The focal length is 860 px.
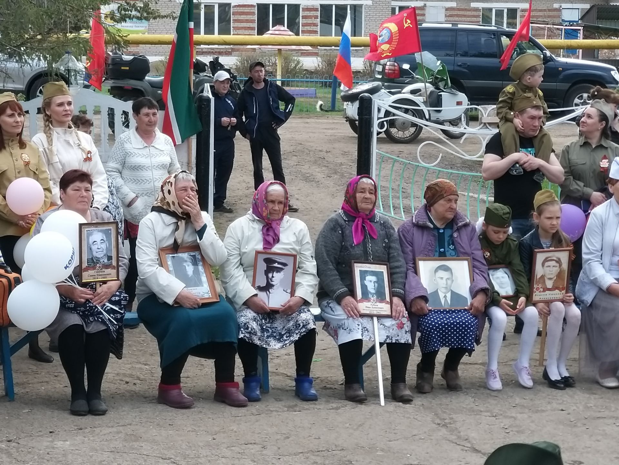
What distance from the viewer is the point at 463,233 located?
5.71 metres

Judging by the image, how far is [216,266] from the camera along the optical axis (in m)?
5.32

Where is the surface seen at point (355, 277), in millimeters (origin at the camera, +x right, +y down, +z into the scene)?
(286, 282, 5414)

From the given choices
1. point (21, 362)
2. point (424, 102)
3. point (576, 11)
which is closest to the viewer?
point (21, 362)

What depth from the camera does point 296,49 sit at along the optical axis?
101 ft

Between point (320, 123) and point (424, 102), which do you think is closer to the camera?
point (424, 102)

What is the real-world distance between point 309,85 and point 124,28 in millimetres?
8184

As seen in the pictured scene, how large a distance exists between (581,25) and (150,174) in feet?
89.0

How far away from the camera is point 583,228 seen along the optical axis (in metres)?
6.44

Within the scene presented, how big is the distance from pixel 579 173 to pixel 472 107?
27.4ft

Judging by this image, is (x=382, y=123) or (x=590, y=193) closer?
(x=590, y=193)

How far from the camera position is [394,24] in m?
13.3

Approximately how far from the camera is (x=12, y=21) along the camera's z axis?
20.4 ft

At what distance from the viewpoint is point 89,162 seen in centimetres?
610

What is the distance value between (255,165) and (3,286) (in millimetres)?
6365

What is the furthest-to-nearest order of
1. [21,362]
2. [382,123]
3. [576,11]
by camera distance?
[576,11], [382,123], [21,362]

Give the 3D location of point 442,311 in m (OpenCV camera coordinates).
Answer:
(0.85, 0.50, 5.52)

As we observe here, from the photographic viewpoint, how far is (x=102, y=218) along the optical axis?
5398mm

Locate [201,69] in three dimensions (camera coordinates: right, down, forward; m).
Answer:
(-1.86, -2.81, 14.92)

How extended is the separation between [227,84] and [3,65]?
349cm

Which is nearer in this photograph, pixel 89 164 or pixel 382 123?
pixel 89 164

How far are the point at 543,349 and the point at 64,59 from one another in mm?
4420

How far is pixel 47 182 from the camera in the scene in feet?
18.7
